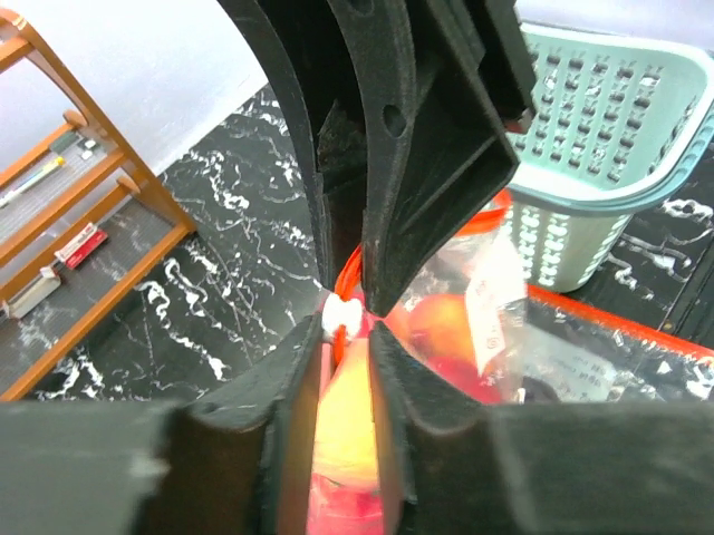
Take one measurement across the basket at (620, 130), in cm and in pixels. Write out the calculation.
Actual size ≈ 20.9 cm
Edges: (594, 272), (623, 38)
Size in pixels = √((623 - 594)² + (272 - 38)²) = 236 px
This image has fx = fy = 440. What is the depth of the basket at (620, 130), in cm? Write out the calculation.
Depth = focal length · actual size / size in pixels = 440 · 20.9 / 236 = 39.0 cm
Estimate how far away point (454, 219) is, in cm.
16.5
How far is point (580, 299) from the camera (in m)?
0.438
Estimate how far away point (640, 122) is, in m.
0.411
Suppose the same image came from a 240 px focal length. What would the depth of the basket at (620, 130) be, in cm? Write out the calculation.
Depth = focal length · actual size / size in pixels = 240 · 20.9 / 236 = 21.3 cm
